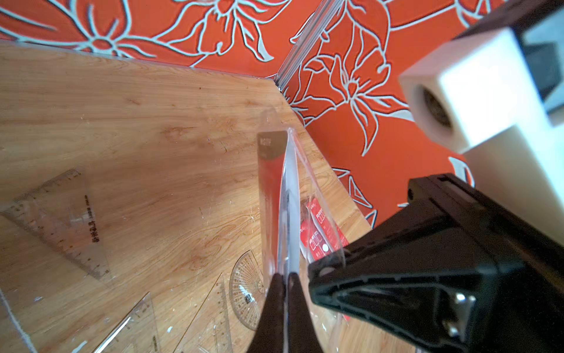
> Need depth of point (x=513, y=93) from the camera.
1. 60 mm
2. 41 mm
1. 60 mm
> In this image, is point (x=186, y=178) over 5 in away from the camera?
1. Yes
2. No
1. Yes
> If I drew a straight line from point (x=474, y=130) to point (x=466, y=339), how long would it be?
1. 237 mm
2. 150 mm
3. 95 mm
3. 95 mm
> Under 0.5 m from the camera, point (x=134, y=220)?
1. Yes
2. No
1. Yes
